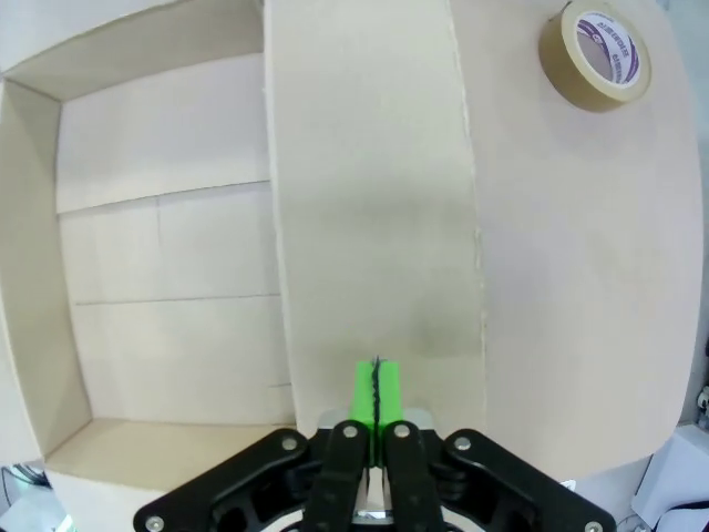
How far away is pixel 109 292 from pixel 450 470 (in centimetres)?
36.0

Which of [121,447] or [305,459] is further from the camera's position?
[121,447]

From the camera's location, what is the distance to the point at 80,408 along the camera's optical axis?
1.064 feet

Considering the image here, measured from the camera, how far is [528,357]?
350 millimetres

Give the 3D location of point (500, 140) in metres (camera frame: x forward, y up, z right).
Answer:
(0.329, 0.123, 0.131)

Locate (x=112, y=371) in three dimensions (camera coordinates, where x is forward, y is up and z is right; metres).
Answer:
(0.342, -0.098, -0.247)

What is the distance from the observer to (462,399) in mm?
243

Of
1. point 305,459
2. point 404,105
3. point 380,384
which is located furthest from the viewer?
point 404,105

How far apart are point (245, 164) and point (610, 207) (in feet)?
1.157

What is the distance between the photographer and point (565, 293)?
1.130 feet

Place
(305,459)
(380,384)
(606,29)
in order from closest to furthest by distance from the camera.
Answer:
(305,459), (380,384), (606,29)

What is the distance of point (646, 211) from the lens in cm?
33.7

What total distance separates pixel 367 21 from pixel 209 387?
33.0cm

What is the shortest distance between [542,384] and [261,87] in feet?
1.265

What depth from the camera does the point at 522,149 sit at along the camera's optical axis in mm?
330

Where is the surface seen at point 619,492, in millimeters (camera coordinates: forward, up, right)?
(1394, -1045, 1271)

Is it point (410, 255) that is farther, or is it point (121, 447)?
point (121, 447)

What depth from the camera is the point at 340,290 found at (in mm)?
237

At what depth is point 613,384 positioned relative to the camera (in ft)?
1.167

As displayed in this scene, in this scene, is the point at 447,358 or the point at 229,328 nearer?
the point at 447,358

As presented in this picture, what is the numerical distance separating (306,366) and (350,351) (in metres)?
0.029

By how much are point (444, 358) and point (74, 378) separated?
1.176ft

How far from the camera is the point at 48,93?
27.9cm
